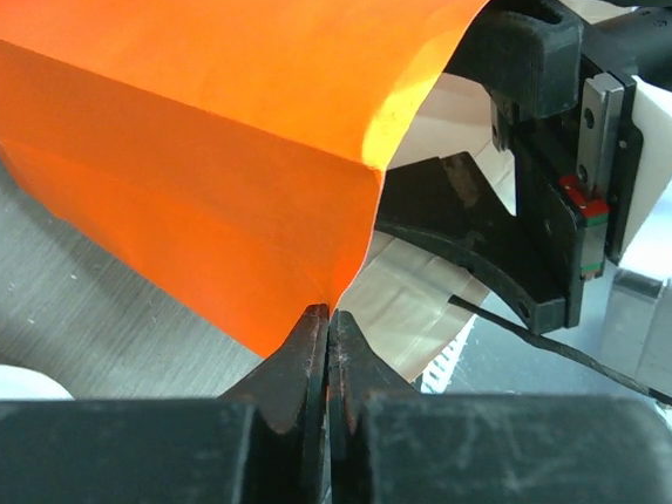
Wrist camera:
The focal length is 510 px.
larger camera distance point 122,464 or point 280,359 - point 280,359
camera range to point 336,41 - 13.0cm
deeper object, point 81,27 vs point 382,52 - point 81,27
